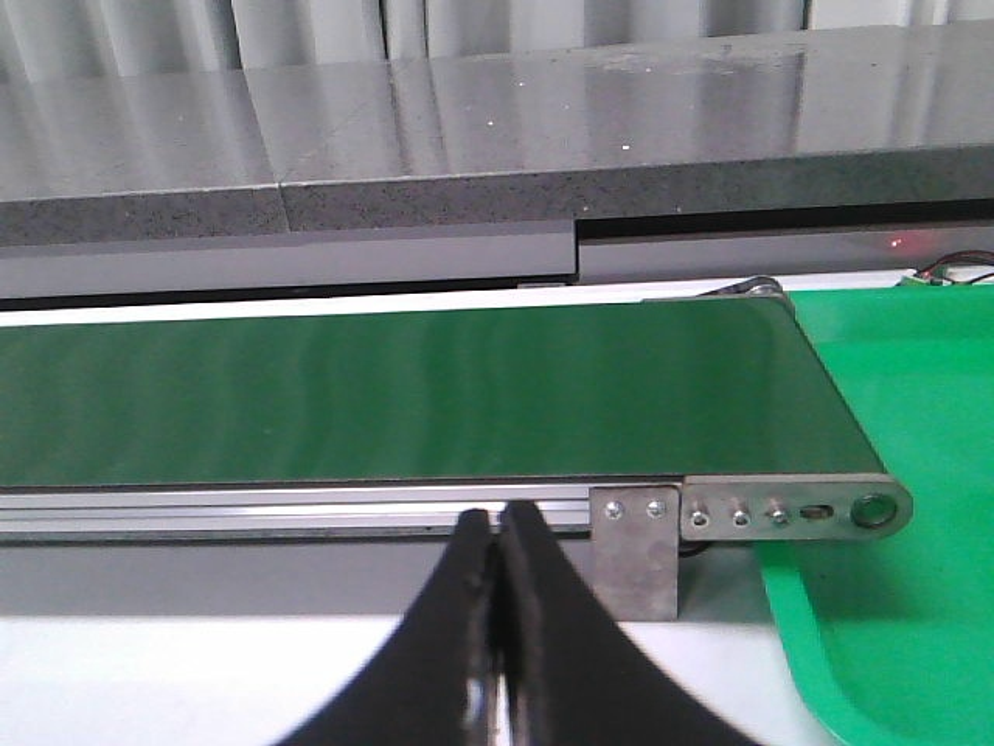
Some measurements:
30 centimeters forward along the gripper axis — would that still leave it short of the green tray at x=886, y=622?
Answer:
no
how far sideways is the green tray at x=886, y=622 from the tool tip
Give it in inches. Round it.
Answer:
6 right
